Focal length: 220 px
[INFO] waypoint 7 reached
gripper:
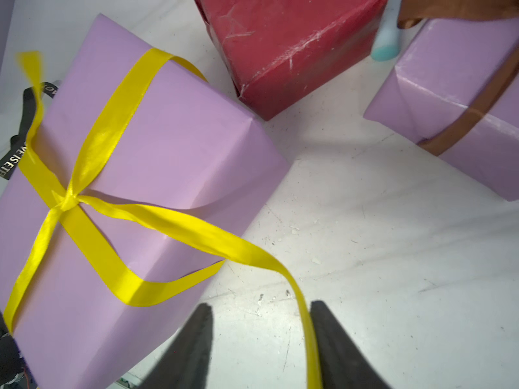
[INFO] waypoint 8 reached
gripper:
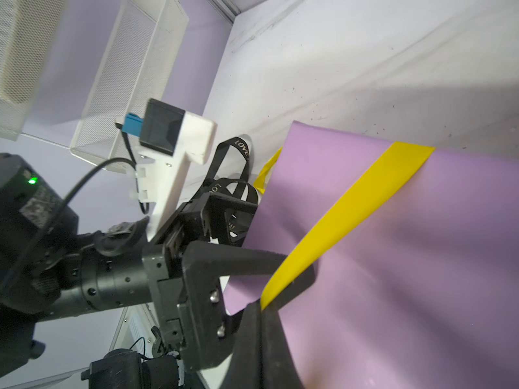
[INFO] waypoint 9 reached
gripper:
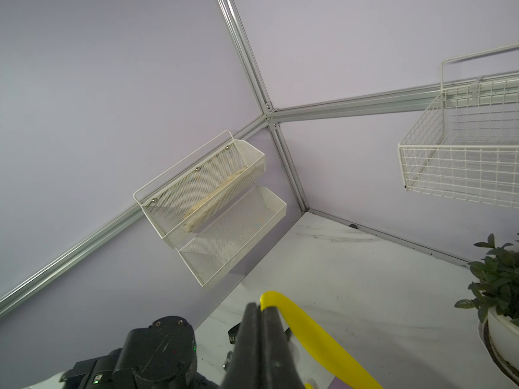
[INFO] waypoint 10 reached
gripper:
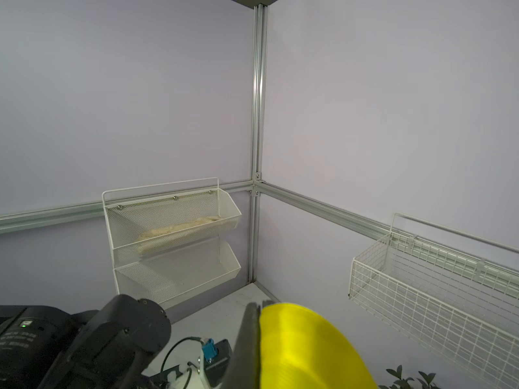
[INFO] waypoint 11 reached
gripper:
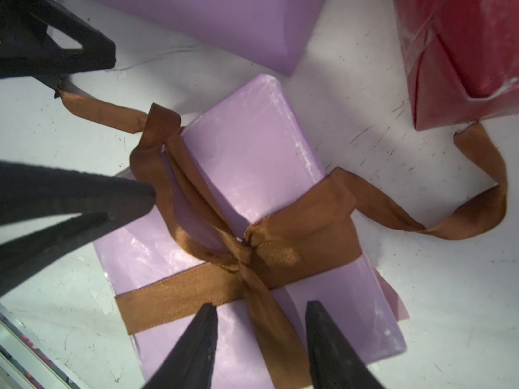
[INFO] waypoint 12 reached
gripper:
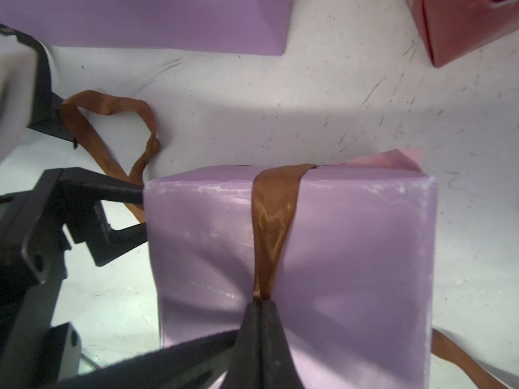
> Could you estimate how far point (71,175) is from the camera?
0.131 metres
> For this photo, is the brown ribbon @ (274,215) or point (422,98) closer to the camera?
the brown ribbon @ (274,215)
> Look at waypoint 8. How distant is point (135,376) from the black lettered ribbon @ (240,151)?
0.367 metres
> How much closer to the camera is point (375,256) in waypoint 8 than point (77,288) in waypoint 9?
0.411 metres
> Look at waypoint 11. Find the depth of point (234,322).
0.106 metres
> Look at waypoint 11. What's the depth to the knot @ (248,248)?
0.101 metres
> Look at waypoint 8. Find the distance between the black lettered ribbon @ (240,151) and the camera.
0.402 metres
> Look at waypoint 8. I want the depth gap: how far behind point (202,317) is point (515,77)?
0.081 metres
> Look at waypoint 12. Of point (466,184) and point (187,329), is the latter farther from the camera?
nope
